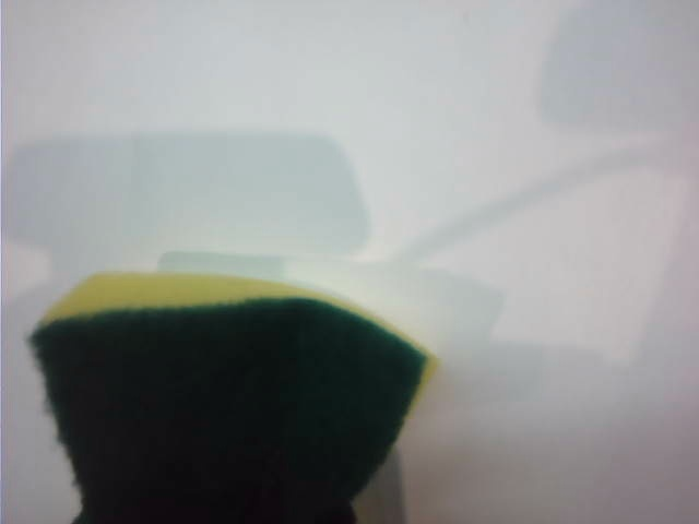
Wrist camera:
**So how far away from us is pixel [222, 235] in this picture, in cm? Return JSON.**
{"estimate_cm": 11.6}

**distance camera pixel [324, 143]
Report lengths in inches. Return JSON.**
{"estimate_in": 4.3}

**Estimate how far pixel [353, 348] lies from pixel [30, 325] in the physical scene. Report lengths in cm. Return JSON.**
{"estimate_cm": 8.9}

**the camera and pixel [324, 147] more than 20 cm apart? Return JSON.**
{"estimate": false}

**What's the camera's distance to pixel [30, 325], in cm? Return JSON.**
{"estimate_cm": 12.5}

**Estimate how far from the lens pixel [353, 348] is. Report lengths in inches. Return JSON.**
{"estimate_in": 3.5}

